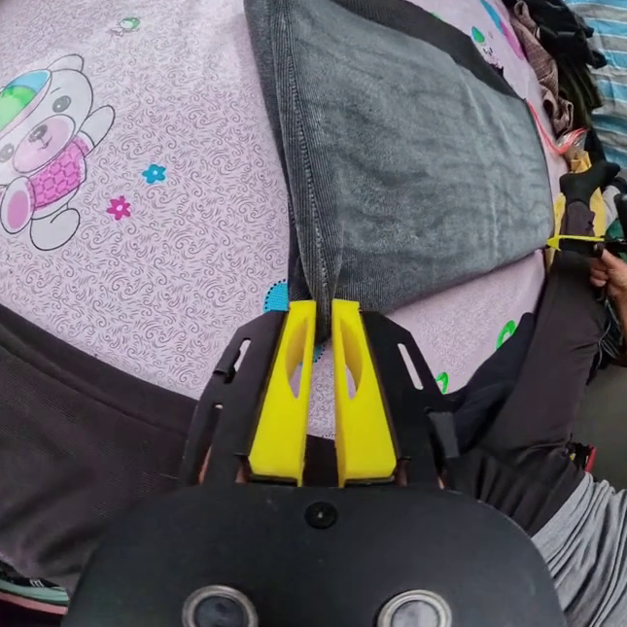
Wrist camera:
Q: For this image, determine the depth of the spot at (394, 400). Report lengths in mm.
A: Approx. 78 millimeters
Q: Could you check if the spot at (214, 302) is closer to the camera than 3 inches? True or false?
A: False
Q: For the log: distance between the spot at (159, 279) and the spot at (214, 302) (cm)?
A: Approx. 3.8 centimeters
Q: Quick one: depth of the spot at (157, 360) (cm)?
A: Approx. 16.1 centimeters
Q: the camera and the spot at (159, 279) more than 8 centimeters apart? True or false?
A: True
